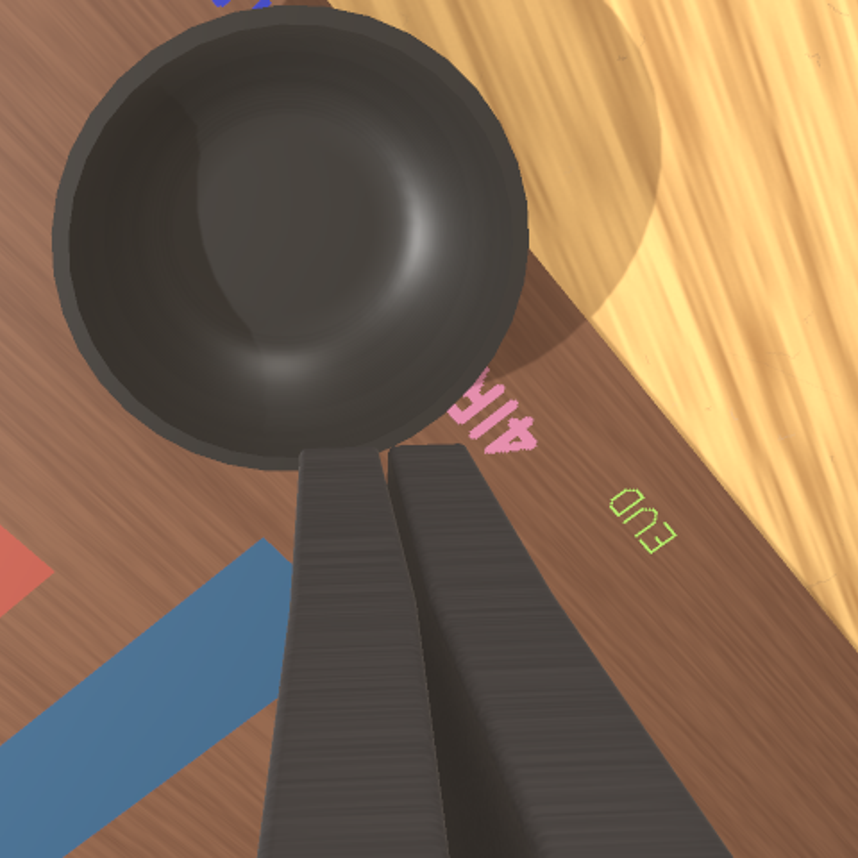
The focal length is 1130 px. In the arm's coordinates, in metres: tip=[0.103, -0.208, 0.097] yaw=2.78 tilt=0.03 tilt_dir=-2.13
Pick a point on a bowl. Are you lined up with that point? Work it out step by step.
Bowl: at (290, 236)
Spot straight below the gripper: (298, 214)
Offset right in the picture ≈ -0.001 m
Offset up in the picture ≈ -0.005 m
Picture right, in the arm's axes = (cos(yaw), sin(yaw)) = (cos(2.78), sin(2.78)) = (-0.935, 0.354)
Picture up, in the arm's axes = (-sin(yaw), cos(yaw)) = (-0.354, -0.935)
Move = offset right × picture right + offset up × picture up = -0.001 × (-0.935, 0.354) + (-0.005) × (-0.354, -0.935) = (0.003, 0.004) m
New position = tip + move = (0.103, -0.208) + (0.003, 0.004) = (0.106, -0.204) m
Distance to move = √(0.003² + 0.004²) = 0.005 m
Lined up (within 0.02 m)? 0.005 < 0.02, so yes
